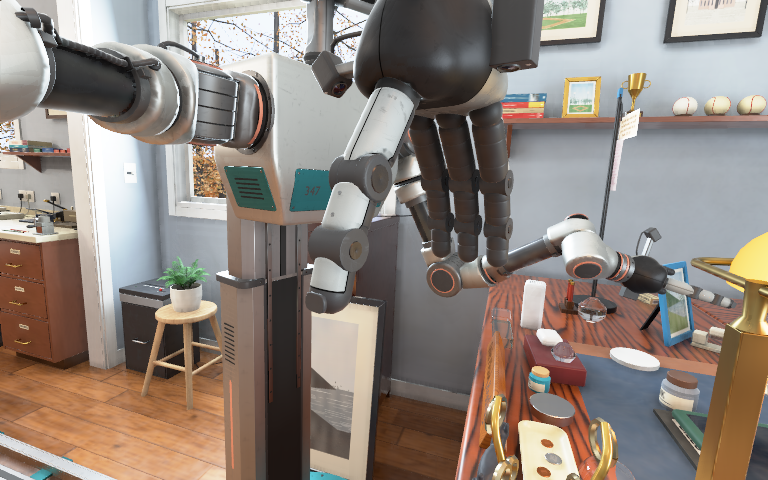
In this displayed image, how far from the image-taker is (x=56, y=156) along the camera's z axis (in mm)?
2534

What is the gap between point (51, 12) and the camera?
8.085ft

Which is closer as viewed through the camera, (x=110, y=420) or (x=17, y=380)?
(x=110, y=420)

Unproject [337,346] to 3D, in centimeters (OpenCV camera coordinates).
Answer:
(-17.9, 40.9, 140.9)

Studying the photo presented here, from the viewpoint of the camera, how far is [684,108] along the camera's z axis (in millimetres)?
1357

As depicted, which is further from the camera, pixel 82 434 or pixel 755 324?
pixel 82 434

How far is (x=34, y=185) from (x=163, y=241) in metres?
1.291

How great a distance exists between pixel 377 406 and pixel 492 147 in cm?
132.1

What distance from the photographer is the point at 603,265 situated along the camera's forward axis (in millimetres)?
700

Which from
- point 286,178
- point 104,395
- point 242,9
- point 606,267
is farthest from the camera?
point 242,9

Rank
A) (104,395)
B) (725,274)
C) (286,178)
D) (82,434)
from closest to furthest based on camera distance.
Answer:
(725,274) → (286,178) → (82,434) → (104,395)

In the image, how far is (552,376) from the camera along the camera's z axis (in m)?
0.767

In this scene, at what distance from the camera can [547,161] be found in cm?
163.5

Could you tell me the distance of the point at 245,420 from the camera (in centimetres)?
85.4

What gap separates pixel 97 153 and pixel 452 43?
96.88 inches

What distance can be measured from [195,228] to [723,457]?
2515mm

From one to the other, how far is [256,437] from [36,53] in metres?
0.859

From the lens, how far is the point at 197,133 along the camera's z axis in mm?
504

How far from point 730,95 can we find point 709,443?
1.666 m

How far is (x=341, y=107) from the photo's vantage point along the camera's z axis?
68.4cm

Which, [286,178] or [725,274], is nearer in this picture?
[725,274]

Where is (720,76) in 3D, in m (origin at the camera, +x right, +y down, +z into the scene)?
(1.290, -0.627, 1.405)

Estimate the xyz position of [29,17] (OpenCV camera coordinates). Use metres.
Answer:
(-0.241, -0.151, 0.249)
